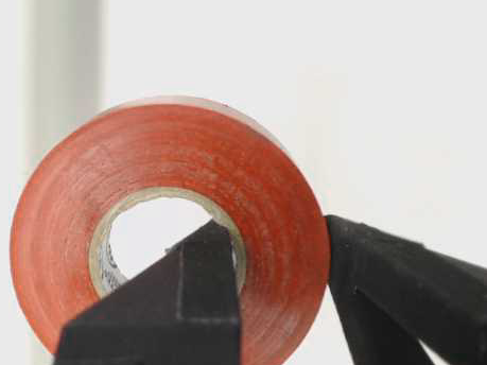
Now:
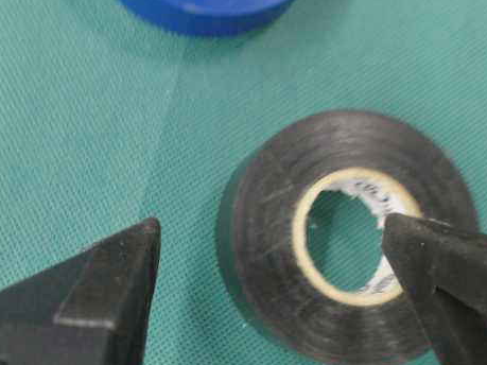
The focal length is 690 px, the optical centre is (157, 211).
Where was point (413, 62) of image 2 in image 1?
out of view
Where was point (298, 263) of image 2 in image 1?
out of view
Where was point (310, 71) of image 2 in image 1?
out of view
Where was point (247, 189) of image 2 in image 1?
out of view
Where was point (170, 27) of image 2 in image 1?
out of view
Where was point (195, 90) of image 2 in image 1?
out of view
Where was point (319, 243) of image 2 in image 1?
out of view
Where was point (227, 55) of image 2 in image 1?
out of view
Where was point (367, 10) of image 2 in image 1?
out of view
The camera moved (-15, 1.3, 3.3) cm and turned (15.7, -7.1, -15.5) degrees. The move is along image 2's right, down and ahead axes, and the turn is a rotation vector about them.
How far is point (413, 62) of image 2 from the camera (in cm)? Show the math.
Same point in image 1: out of view, so can't triangulate
Estimated depth ≈ 21.0 cm
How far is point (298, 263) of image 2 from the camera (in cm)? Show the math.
Same point in image 1: out of view, so can't triangulate
Estimated depth ≈ 17.7 cm
